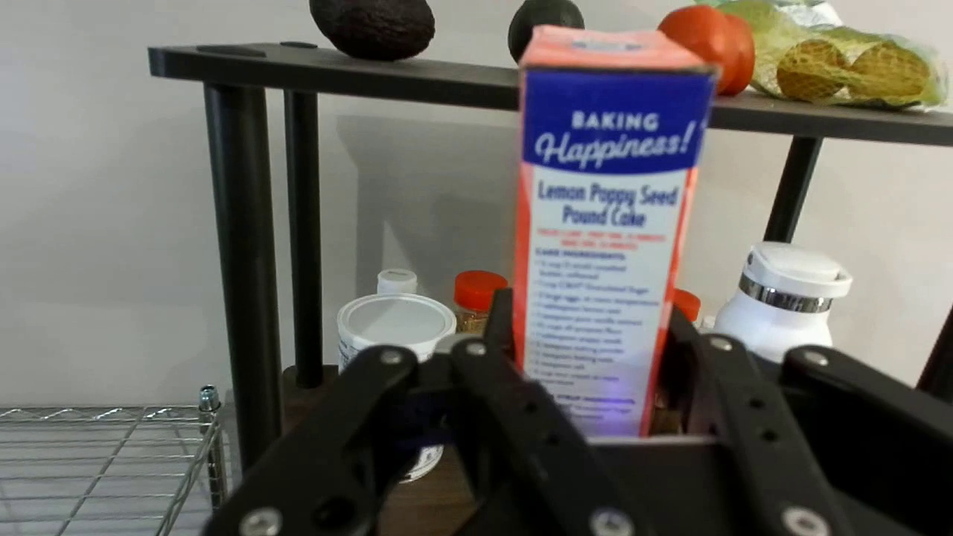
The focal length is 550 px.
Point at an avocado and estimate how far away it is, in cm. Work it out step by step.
Pixel: (375, 28)
Opposite edges: (320, 30), (434, 30)
Apparent span = 434 - 320 = 114 px
Actual span: about 8.0 cm
Distance = focal length * actual span / apparent span = 550 * 8.0 / 114 = 38.6 cm
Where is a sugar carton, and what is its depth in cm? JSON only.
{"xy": [616, 86], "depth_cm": 10.0}
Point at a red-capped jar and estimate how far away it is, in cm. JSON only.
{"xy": [478, 284], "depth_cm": 56.0}
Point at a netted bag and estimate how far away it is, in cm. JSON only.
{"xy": [829, 64], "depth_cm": 42.8}
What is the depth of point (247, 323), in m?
0.323
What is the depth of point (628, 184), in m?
0.110
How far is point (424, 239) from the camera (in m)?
0.730
